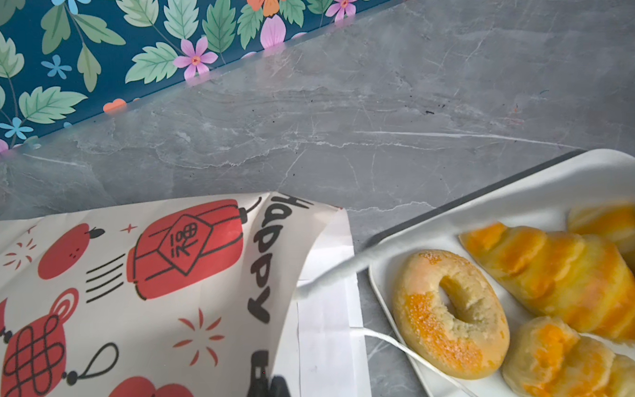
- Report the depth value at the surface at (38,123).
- 37.8 cm
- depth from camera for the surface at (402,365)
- 27.3 cm
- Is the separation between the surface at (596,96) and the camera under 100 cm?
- yes
